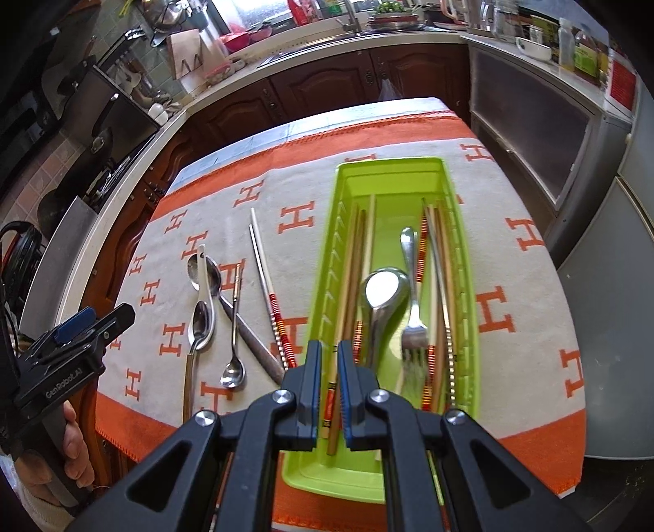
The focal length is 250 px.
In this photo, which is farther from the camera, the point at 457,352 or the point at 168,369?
the point at 168,369

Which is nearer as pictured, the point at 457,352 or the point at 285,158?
the point at 457,352

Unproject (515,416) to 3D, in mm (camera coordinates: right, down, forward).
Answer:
(147, 106, 134)

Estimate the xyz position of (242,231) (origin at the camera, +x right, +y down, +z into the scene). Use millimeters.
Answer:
(-117, -69, 322)

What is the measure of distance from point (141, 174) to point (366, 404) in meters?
0.774

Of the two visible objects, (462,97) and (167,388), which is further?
(462,97)

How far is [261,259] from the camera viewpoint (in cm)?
28.0

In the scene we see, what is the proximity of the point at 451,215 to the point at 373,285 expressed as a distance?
9.9cm

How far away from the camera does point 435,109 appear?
14.31 inches

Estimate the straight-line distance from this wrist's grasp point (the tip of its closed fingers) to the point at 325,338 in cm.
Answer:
6.3

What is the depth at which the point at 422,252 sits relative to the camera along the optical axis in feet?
0.719

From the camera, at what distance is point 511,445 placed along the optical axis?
0.123 metres

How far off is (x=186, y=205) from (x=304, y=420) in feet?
1.584

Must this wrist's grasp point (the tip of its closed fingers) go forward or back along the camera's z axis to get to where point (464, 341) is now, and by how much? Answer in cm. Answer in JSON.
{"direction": "forward", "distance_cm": 2.4}

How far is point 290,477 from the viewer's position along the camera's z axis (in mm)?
127

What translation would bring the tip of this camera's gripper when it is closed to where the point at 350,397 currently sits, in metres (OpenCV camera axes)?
(0.007, 0.003, -0.049)

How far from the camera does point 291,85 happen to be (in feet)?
2.254

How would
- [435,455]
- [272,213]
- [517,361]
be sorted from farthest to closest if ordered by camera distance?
[272,213] > [517,361] > [435,455]

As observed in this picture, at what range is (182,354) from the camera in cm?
25.4

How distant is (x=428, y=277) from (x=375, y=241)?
67 millimetres

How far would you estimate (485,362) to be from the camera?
16.4 centimetres

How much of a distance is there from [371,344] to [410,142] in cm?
30.2

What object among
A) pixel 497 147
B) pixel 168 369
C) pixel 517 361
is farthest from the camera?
pixel 497 147

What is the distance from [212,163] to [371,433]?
602mm

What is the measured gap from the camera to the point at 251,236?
30.5 centimetres

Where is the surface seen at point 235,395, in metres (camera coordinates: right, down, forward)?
(-0.090, 0.110, 0.212)

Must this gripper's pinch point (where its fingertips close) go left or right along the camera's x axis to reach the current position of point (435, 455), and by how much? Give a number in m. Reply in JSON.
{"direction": "right", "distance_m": 0.034}
